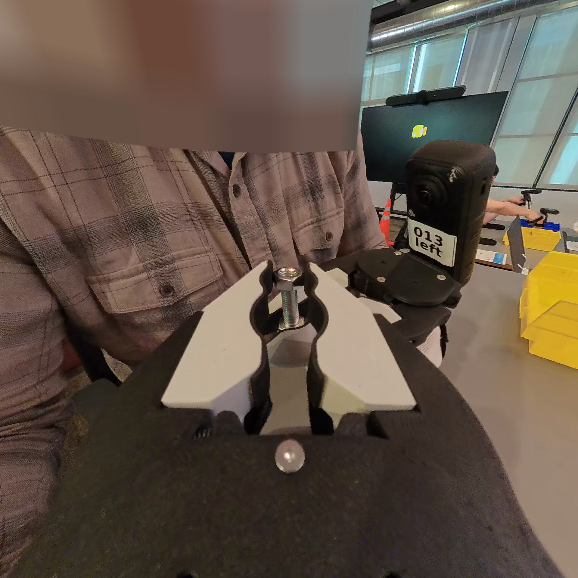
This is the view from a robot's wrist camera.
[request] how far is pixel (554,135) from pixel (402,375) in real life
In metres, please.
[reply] It comes to 5.493 metres.
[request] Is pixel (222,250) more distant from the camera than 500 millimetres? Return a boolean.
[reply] false
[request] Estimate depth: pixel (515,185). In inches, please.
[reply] It's roughly 152.7 inches from the lens.
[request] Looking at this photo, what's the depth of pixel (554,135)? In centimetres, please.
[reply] 344.0 centimetres from the camera.
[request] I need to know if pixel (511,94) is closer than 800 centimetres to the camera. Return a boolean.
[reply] true
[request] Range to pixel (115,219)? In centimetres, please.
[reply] 21.8 centimetres from the camera.
